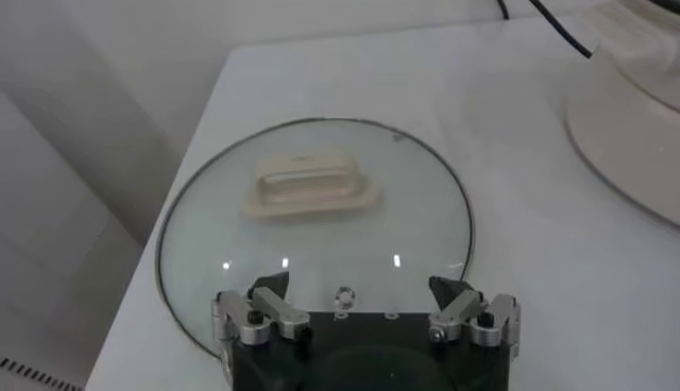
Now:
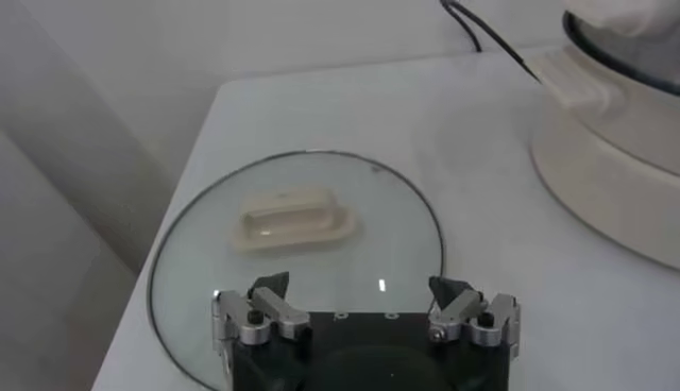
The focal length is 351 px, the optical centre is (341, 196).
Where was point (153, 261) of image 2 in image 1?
[161, 228]
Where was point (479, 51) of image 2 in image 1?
[507, 18]
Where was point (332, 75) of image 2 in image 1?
[349, 42]
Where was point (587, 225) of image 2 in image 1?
[628, 200]
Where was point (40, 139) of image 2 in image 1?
[45, 106]
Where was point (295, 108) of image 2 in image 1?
[310, 75]
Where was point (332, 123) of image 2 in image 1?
[349, 90]
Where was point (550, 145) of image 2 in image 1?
[591, 112]
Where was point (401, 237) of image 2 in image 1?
[425, 208]
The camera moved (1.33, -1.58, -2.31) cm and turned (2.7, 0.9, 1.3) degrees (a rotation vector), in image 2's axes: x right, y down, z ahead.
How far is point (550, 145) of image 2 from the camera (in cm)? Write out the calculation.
Match in image 1: (591, 112)
Lens distortion: small
Corrected for the turn = (591, 112) rotated by (-2.7, -0.9, -1.3) degrees = (579, 125)
Shift in x = 579 − 550 = 29 px
Pixels from centre = 579 − 341 = 238 px
Depth = (focal length × move right − pixels from centre × move ahead) ÷ shift = (351 × 1.33 − 238 × (-2.31)) ÷ 29 = (466.83 − (-549.78)) ÷ 29 = 1016.61 ÷ 29 = 35.1 cm
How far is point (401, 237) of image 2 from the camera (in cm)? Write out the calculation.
Match in image 1: (425, 208)
Lens distortion: small
Corrected for the turn = (425, 208) rotated by (-2.7, -0.9, -1.3) degrees = (420, 223)
Shift in x = 420 − 401 = 19 px
Pixels from centre = 420 − 341 = 79 px
Depth = (focal length × move right − pixels from centre × move ahead) ÷ shift = (351 × 1.33 − 79 × (-2.31)) ÷ 19 = (466.83 − (-182.49)) ÷ 19 = 649.32 ÷ 19 = 34.2 cm
